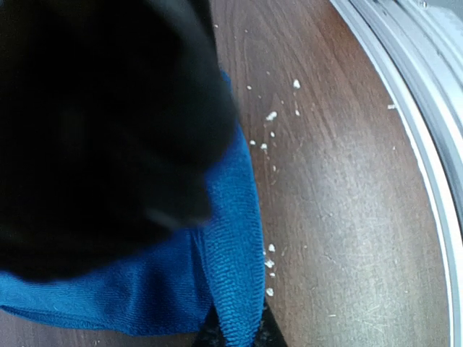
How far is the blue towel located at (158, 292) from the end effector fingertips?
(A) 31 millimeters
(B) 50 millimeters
(B)
